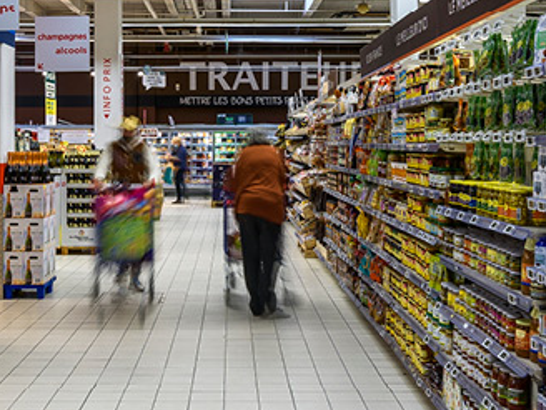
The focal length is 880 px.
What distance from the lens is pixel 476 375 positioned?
185 inches

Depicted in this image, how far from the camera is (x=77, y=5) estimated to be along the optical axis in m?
19.8

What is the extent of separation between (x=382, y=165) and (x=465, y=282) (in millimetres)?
2768

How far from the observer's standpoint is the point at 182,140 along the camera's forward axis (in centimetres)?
2734

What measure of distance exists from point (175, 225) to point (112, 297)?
9.01 m

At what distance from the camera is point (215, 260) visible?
42.8ft

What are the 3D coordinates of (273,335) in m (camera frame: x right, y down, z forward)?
(-0.01, 1.13, 7.95)

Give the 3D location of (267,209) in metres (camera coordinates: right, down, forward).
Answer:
(-0.07, 0.02, 8.36)

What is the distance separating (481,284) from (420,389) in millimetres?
1699

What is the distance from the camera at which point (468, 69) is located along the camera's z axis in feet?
16.8

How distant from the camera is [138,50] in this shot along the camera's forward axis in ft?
94.7

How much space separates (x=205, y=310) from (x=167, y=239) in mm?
6920

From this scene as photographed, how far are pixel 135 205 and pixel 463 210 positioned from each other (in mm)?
4219

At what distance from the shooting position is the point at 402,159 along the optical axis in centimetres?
731

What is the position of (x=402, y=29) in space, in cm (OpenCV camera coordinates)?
(113, -156, 778)

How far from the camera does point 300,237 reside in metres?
15.0

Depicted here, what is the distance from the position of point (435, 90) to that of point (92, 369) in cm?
324

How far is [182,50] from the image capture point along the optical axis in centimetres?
2851
